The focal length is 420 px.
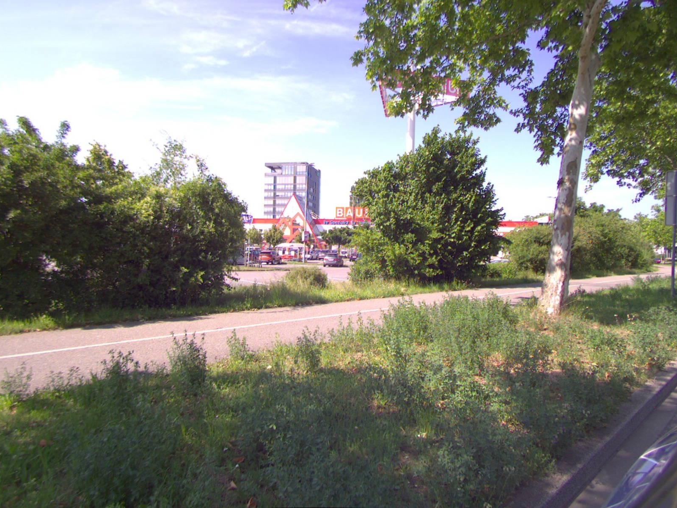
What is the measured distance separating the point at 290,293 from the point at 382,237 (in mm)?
5430

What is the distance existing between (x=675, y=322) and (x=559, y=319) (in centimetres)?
171

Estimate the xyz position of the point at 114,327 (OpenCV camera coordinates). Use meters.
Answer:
(-4.17, 1.30, 7.61)

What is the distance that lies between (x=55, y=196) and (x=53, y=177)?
0.51 metres

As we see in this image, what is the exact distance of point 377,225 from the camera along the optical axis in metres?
16.9

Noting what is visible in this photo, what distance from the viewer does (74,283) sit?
8.96 metres

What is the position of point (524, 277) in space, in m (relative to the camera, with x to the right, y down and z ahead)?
(9.23, 1.14, 21.51)

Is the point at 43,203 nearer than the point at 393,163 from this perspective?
Yes

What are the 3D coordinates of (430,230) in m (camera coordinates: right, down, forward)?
(3.83, -0.95, 17.81)

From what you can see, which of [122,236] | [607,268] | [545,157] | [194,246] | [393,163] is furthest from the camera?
[607,268]

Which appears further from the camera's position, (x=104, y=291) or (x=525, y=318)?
(x=104, y=291)

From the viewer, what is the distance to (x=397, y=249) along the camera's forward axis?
53.9 feet

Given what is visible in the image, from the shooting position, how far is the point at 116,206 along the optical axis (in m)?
9.02

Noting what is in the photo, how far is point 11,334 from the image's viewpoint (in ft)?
21.9

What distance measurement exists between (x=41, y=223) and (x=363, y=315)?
6.64m

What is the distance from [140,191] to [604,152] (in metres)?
19.3

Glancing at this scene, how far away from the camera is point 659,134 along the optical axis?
1759cm

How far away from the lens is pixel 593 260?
3617 centimetres

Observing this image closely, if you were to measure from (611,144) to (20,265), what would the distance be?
22.0 meters

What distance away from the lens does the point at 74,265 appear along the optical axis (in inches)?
324

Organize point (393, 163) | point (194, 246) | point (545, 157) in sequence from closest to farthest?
point (194, 246) → point (545, 157) → point (393, 163)

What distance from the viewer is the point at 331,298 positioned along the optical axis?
12.1 m
